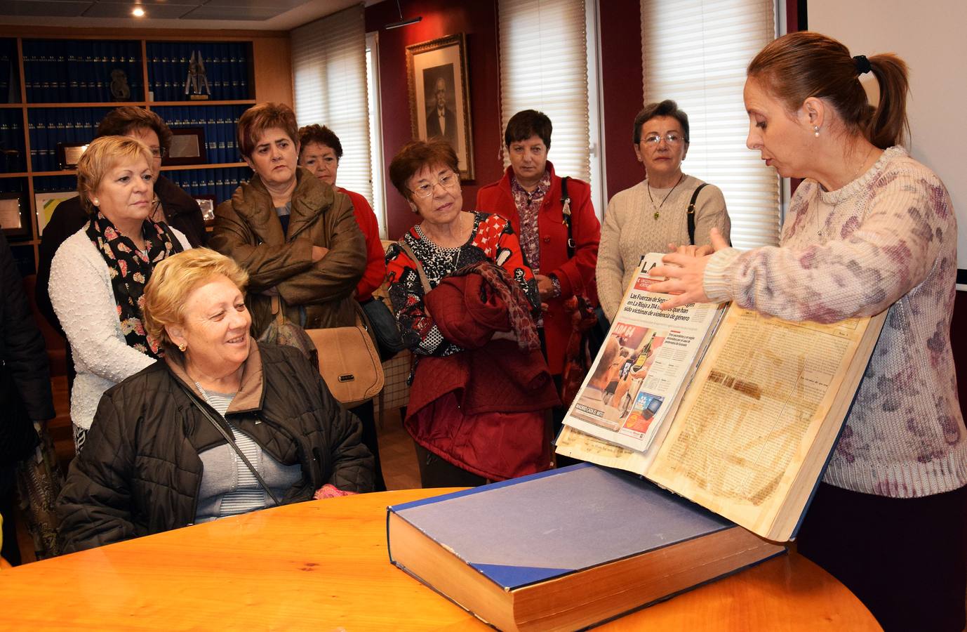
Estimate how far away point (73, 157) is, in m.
7.715
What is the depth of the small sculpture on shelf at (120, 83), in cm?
798.8
